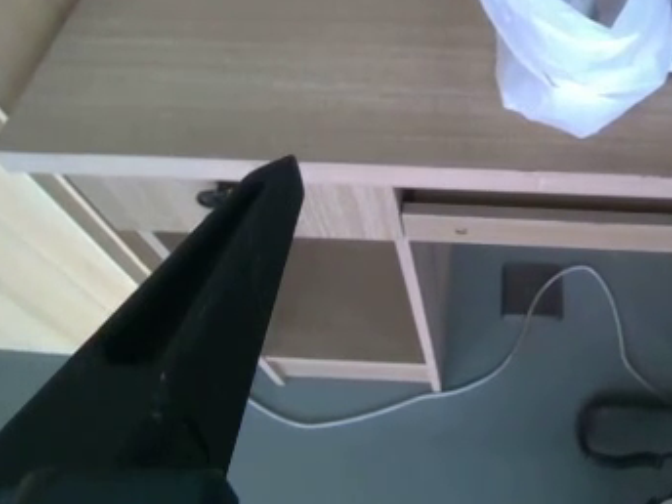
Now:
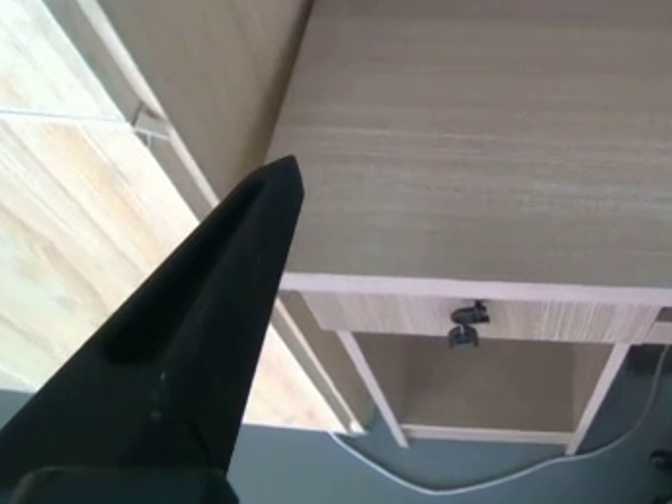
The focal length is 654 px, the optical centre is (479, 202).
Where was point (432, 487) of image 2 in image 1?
[306, 421]
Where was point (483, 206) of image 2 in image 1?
[224, 99]
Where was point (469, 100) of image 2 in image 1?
[237, 15]
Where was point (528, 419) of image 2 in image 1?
[388, 351]
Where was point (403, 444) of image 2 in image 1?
[279, 382]
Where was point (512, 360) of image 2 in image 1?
[379, 298]
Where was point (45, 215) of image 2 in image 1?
out of view
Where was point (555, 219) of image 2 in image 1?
[285, 110]
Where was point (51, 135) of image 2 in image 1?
out of view
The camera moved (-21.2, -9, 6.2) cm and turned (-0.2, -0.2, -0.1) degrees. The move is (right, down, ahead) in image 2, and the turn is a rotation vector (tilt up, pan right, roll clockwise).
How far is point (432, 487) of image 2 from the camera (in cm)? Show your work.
Match in image 1: (306, 421)
Lens distortion: small
Corrected for the turn = (306, 421) rotated by (0.2, 0.2, 0.1) degrees = (308, 418)
Parallax in x = 308 - 432 = -124 px
Pixels from centre = 308 - 479 = -171 px
Depth = (focal length * move right - pixels from centre * move ahead) / parallax = (654 * (-21.2) - (-171) * 6.2) / (-124) = (-13864.8 - (-1060.2)) / (-124) = -12804.6 / (-124) = 103.3 cm
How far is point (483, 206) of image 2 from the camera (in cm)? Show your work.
Match in image 1: (224, 99)
Lens distortion: small
Corrected for the turn = (224, 99) rotated by (0.2, 0.2, 0.1) degrees = (227, 96)
Parallax in x = 227 - 483 = -256 px
Pixels from centre = 227 - 479 = -252 px
Depth = (focal length * move right - pixels from centre * move ahead) / parallax = (654 * (-21.2) - (-252) * 6.2) / (-256) = (-13864.8 - (-1562.4)) / (-256) = -12302.4 / (-256) = 48.1 cm
